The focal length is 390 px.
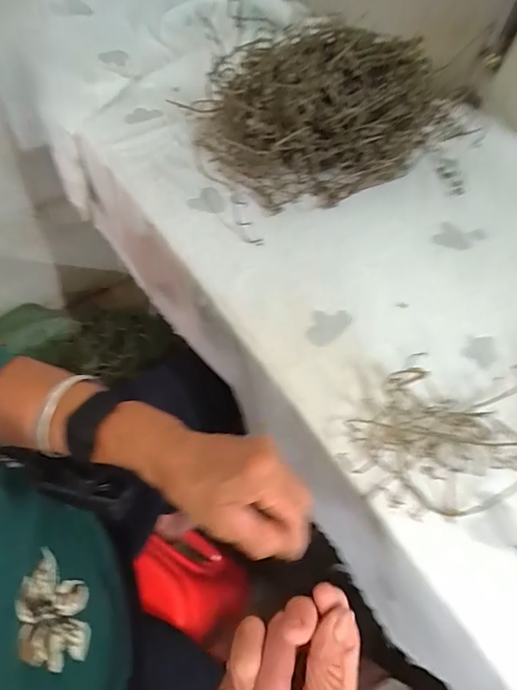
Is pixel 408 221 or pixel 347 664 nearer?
pixel 347 664

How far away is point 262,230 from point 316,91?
15.7 centimetres

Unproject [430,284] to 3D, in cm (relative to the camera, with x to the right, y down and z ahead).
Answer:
(19.2, -6.7, 43.7)

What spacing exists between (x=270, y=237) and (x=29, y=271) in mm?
900

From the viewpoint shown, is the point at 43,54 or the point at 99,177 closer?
the point at 99,177

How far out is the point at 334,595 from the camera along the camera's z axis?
9.09 inches

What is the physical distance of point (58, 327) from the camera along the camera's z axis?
1.104 metres

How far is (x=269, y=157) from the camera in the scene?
1.472ft

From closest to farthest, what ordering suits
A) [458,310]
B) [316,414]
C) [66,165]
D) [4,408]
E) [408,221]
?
[4,408]
[316,414]
[458,310]
[408,221]
[66,165]

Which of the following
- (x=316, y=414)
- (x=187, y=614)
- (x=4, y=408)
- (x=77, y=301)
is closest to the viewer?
(x=4, y=408)

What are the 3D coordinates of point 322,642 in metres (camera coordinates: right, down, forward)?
(0.036, 0.166, 0.218)

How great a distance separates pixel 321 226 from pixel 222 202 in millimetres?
128

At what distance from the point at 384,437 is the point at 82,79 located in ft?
2.318

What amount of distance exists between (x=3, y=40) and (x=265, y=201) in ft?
1.681

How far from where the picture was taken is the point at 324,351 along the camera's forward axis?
0.388 metres

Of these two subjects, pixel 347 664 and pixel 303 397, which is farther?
pixel 303 397

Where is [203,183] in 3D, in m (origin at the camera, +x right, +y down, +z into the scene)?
(-0.069, -0.202, 0.489)

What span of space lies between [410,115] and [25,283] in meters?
1.052

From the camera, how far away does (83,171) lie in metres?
0.588

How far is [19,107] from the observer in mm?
738

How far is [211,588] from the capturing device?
2.098 feet

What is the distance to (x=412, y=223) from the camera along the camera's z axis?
1.561ft

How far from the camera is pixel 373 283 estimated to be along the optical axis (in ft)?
1.415
